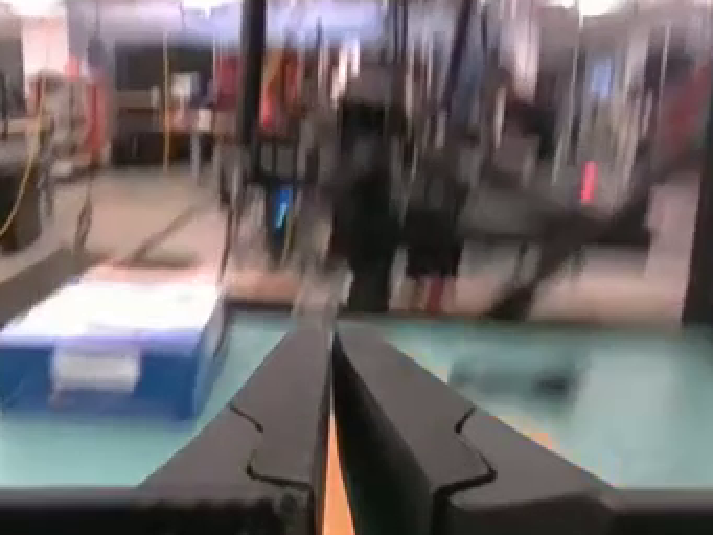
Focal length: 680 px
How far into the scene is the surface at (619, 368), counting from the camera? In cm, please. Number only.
67.3

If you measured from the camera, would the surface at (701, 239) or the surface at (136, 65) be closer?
surface at (701, 239)

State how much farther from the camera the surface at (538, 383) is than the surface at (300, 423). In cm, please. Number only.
56.9

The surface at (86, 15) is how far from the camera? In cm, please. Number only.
382.3

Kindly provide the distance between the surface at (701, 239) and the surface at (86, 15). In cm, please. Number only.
393.5

